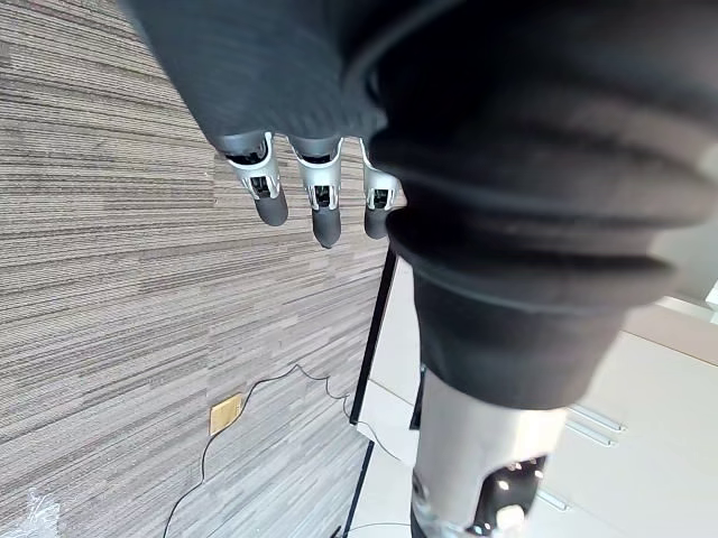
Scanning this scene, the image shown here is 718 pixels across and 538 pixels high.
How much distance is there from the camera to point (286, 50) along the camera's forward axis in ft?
0.204

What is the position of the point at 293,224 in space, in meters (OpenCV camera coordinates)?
(-0.241, -0.181, 1.053)

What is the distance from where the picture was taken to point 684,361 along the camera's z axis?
1.056 m

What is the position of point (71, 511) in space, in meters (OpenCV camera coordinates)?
(-0.711, 0.545, 0.781)

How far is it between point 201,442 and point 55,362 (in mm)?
589

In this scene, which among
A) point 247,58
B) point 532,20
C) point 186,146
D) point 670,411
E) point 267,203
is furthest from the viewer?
point 670,411

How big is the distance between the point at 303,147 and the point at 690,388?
1.449 meters

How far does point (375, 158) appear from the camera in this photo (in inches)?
2.72

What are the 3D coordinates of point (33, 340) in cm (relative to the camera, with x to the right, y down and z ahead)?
(-60.1, 10.3, 59.0)

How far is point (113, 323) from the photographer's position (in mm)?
703

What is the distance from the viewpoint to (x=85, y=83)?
1.672 ft

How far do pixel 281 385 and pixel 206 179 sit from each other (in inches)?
35.35

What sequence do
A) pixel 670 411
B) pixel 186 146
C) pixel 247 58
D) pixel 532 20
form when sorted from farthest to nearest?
pixel 670 411 → pixel 186 146 → pixel 247 58 → pixel 532 20

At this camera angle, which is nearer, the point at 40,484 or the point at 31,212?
the point at 31,212

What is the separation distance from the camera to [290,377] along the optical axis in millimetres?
1408

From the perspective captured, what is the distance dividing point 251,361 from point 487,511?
1164 mm

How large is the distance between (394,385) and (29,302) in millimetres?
1445

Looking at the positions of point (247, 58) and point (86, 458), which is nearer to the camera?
point (247, 58)

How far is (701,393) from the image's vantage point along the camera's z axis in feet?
3.407

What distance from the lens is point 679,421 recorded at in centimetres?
107.5

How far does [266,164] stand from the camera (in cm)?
12.7

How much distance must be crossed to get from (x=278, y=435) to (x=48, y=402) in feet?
3.270

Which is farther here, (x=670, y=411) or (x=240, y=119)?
(x=670, y=411)
